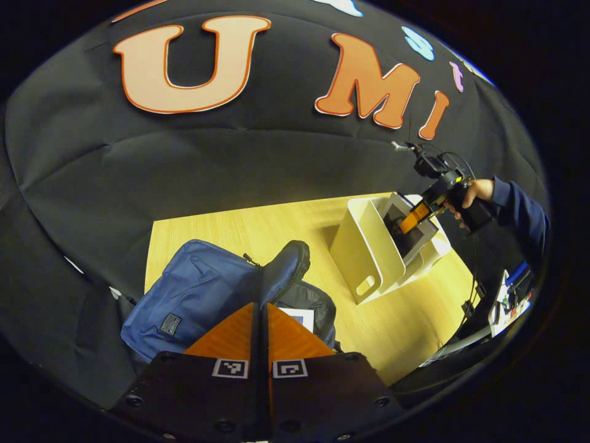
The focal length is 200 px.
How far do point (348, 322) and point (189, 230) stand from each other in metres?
0.561

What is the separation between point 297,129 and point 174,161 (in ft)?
1.093

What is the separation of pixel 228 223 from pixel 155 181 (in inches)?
10.98

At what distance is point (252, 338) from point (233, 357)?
0.065 feet

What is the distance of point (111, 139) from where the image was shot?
268 millimetres

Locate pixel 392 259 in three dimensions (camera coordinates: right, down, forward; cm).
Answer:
(25.4, 10.4, 45.3)

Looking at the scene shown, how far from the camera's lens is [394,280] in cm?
44.5

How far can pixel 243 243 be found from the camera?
1.857 ft

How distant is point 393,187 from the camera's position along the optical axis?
0.887 meters

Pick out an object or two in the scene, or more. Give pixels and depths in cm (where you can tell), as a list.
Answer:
- white-edged book cover (302,317)
- dark blue sleeve (523,215)
- blue schoolbag (206,289): 33.0 cm
- white bookshelf (366,252): 43.1 cm

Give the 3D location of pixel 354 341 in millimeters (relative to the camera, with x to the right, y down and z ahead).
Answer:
(162, 319, 379)

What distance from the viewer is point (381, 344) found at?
1.232ft

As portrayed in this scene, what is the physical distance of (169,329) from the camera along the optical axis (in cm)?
24.6

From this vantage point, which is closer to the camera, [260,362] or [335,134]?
[260,362]

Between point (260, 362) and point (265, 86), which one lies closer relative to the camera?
point (260, 362)

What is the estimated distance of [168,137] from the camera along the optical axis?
0.355 metres

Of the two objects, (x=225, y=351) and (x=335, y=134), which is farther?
(x=335, y=134)

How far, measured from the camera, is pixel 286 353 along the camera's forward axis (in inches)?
3.00
